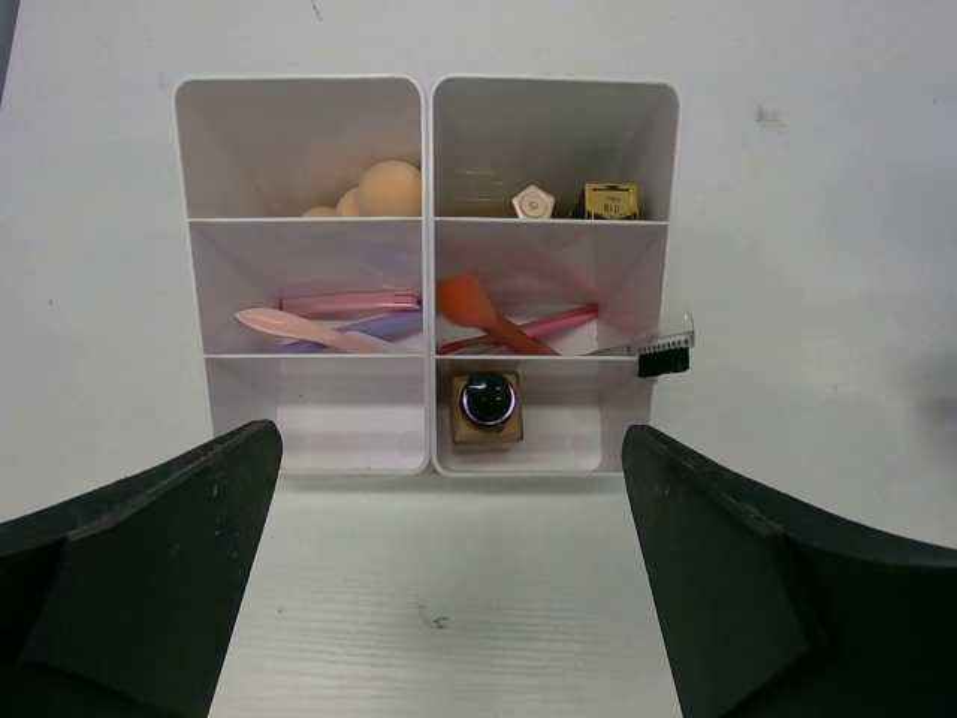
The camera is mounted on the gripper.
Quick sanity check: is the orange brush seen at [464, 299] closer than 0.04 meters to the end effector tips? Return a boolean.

False

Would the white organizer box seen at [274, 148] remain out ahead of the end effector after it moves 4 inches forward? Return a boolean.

True

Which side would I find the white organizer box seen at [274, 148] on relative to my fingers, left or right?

Left

